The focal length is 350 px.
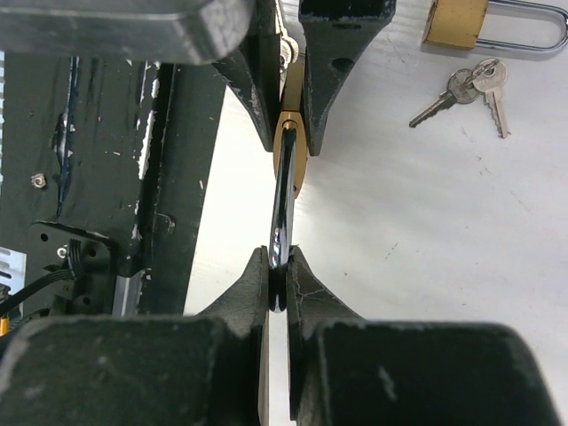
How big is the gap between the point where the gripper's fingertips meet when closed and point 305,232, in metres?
0.083

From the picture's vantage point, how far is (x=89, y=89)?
233mm

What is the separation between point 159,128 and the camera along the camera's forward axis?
24.1 centimetres

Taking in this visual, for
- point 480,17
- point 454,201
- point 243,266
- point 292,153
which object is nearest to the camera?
point 292,153

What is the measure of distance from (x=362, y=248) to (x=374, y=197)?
0.034 meters

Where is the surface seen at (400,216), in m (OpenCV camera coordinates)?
(0.073, 0.001, 0.218)

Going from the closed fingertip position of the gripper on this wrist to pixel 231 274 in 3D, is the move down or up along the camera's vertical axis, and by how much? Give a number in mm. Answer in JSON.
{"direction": "down", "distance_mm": 26}

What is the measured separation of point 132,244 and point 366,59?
202 mm

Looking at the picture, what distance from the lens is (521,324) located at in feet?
0.717

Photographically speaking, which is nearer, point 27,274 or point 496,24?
point 496,24

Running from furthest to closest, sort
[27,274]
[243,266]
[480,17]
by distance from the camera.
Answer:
1. [27,274]
2. [243,266]
3. [480,17]

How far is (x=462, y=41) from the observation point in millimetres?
183

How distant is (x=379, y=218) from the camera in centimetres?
22.0

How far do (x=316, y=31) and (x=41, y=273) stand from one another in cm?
27.7

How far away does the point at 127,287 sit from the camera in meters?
0.263

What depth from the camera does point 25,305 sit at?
0.887ft

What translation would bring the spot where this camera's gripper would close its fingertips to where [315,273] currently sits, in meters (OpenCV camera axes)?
(0.023, 0.024, 0.086)

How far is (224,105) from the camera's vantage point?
0.223 m

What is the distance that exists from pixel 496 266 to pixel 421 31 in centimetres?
14.8

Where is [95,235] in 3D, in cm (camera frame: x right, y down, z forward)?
(-13.9, 1.6, 25.3)

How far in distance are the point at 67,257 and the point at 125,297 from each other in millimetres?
52

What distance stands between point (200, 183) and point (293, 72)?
119 mm

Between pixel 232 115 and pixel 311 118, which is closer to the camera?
pixel 311 118

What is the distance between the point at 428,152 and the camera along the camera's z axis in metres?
0.207

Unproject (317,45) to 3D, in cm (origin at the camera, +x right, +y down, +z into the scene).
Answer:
(1.0, -4.9, 10.1)

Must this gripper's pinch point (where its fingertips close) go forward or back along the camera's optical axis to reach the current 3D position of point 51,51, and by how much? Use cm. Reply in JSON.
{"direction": "back", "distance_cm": 10.4}
